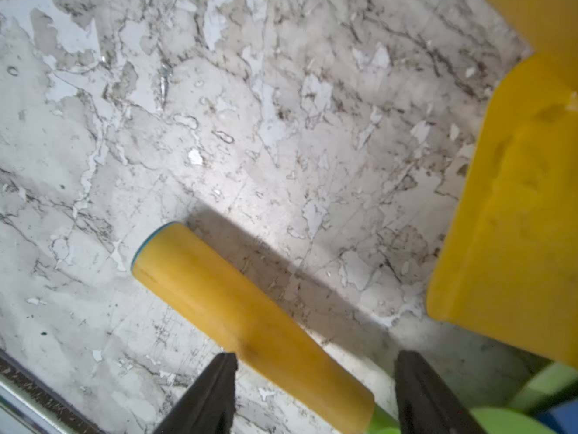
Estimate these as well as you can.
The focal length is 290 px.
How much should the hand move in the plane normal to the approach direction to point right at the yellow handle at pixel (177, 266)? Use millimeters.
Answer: It's 49 mm to the left and 21 mm up in the gripper's frame.
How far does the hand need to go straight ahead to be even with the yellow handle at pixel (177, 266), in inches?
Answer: 0.9 in more.
